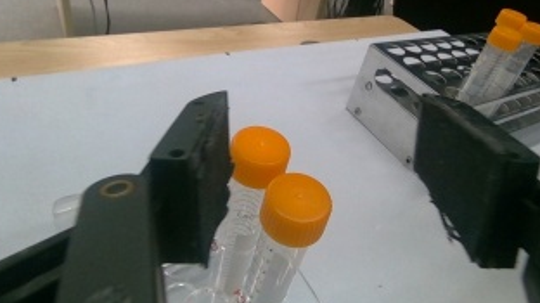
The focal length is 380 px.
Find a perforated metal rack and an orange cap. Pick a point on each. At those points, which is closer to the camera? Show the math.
Perforated metal rack: pixel (411, 68), depth ≈ 31.5 cm
Orange cap: pixel (296, 199), depth ≈ 11.2 cm
Depths: 11.2 < 31.5
Answer: orange cap
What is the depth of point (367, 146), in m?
0.340
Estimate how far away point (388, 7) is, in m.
1.581
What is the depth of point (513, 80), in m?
0.316
